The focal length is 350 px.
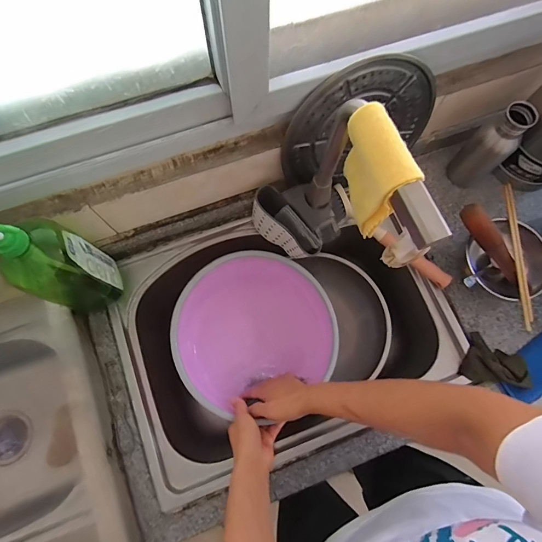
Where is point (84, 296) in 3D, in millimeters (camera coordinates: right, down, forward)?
(-323, 44, 611)

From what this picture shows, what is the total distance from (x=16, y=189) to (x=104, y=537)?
500 millimetres

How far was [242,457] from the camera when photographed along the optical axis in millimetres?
494

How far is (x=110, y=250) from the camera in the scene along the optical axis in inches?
24.78

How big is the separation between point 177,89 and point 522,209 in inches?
27.25

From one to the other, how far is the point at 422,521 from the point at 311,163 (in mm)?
534

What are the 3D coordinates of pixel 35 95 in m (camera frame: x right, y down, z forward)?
(-0.268, -0.200, 0.403)

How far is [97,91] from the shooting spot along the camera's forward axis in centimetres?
42.1

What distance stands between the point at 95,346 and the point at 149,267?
165 mm

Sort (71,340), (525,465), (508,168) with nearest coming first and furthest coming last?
(525,465) < (71,340) < (508,168)

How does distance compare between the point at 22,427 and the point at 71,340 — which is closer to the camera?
the point at 71,340

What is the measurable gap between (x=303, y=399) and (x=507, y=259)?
43.1cm

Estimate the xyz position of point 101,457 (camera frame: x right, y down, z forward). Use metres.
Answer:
(-0.256, 0.282, 0.535)

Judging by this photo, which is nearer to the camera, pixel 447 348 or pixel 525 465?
pixel 525 465

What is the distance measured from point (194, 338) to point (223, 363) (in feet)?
0.234

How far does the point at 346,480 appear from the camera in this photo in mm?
1295

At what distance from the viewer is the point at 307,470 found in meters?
0.580

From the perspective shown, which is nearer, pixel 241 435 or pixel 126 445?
pixel 241 435

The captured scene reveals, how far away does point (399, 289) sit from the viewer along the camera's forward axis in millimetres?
725

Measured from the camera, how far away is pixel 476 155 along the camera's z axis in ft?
2.149

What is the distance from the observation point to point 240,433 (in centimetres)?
51.7

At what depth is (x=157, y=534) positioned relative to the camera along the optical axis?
0.550 m

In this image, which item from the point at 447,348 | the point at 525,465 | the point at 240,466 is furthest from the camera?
the point at 447,348
